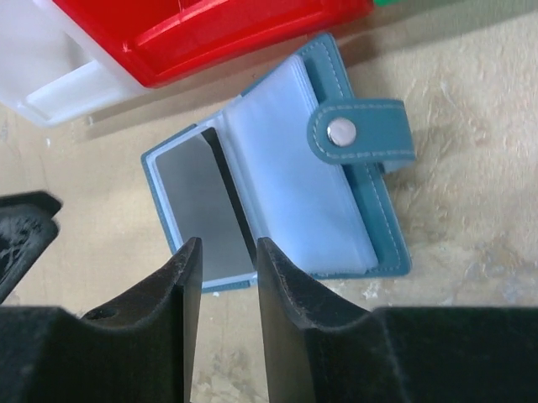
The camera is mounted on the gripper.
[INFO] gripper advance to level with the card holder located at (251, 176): 5.3cm
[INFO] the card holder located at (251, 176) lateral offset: 1.2cm to the right
